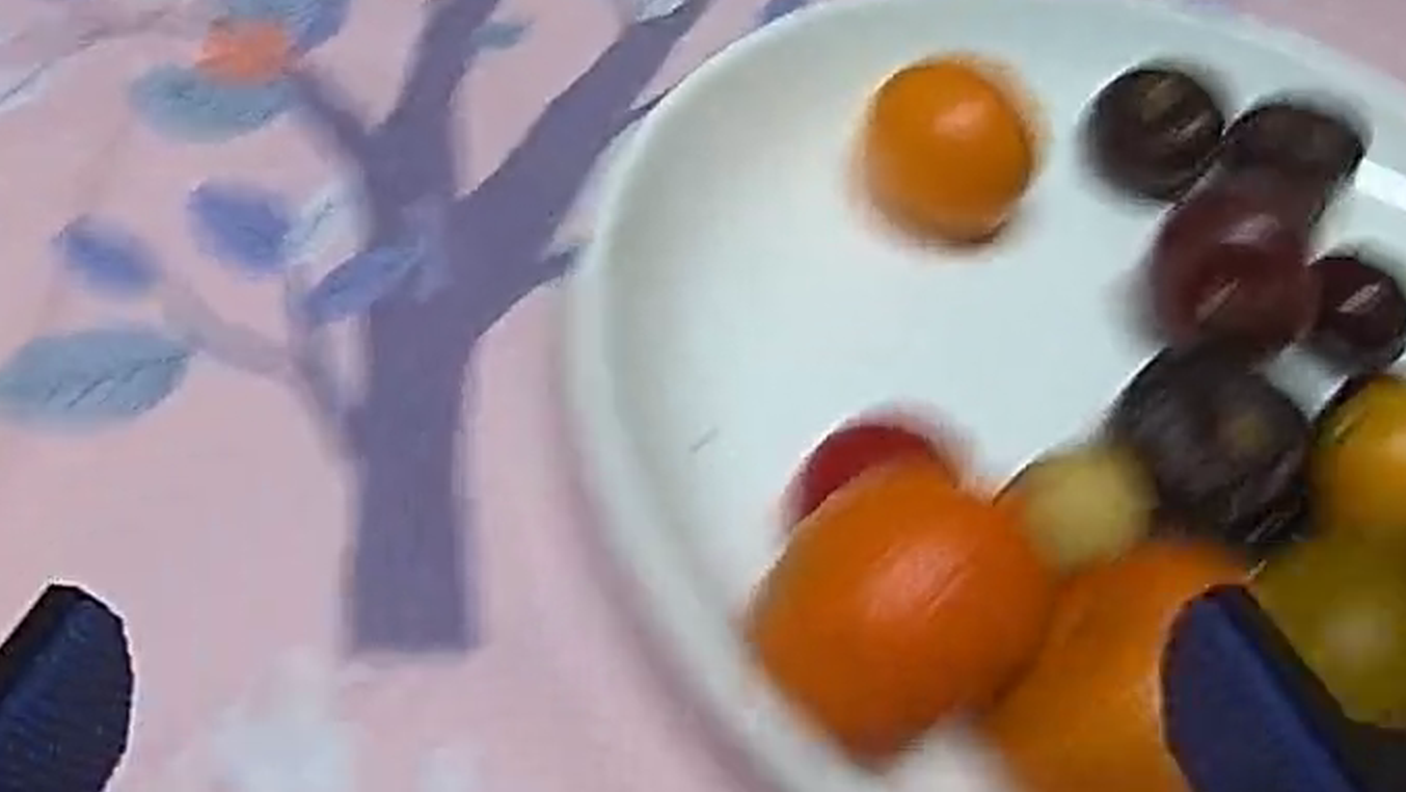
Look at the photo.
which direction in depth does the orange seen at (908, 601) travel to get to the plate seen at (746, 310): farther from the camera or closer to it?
farther
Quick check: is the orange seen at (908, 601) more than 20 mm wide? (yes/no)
Yes
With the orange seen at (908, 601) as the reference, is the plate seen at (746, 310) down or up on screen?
up
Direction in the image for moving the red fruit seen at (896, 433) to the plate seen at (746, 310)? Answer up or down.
up
